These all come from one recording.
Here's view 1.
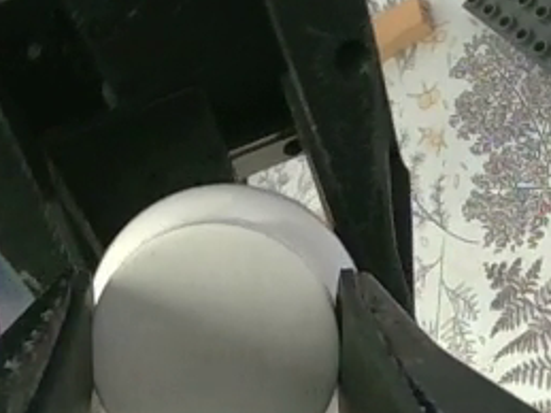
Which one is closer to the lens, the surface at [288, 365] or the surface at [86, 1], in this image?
the surface at [288, 365]
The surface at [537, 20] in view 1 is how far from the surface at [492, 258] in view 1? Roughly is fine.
0.14m
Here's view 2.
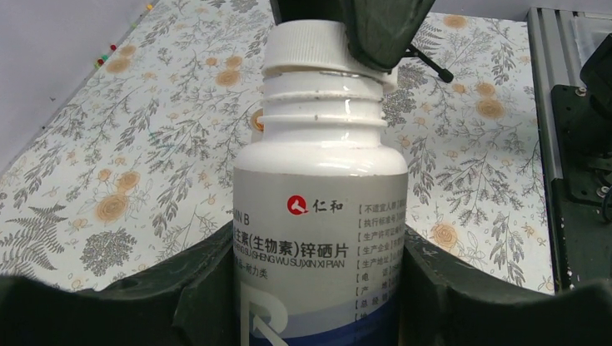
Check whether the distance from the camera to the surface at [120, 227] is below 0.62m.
yes
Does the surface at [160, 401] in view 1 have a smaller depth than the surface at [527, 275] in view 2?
yes
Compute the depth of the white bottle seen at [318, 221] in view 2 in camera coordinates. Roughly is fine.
0.08m
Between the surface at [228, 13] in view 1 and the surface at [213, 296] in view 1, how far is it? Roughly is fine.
0.08m
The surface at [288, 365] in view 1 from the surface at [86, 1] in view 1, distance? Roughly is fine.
0.09m
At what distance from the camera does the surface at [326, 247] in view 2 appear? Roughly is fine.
0.08m
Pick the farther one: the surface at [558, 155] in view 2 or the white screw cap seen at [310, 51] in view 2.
the surface at [558, 155] in view 2
